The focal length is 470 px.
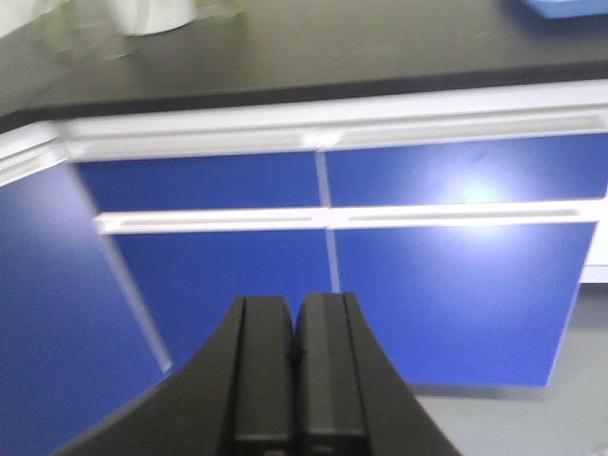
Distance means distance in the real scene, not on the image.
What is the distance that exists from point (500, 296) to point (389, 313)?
18.7cm

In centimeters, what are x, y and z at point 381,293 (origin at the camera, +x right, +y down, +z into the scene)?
(15.5, 15.0, 82.1)

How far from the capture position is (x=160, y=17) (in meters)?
0.843

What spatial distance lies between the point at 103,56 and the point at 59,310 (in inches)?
17.02

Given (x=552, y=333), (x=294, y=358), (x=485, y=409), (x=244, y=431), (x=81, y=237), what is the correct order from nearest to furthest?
(x=244, y=431) → (x=294, y=358) → (x=81, y=237) → (x=552, y=333) → (x=485, y=409)

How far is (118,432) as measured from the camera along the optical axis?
0.069m

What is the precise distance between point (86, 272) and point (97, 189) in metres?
0.152

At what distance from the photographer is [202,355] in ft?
0.297

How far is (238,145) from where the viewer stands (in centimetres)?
67.0

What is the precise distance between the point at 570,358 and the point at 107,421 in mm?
1041

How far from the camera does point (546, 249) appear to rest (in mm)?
712

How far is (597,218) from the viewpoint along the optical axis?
66.5 cm

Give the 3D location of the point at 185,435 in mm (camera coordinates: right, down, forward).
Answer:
(-16, 33, 69)

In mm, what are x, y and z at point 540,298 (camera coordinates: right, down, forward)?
(408, 151, 780)

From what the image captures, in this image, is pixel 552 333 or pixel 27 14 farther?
pixel 27 14

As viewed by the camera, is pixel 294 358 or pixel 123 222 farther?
pixel 123 222

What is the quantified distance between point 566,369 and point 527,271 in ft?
1.585

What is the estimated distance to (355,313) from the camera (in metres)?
0.107

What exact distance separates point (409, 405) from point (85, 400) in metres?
0.971

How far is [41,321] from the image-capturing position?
2.565 feet

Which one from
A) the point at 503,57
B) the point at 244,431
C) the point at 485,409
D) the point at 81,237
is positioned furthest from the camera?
the point at 485,409

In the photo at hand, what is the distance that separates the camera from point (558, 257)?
0.721m
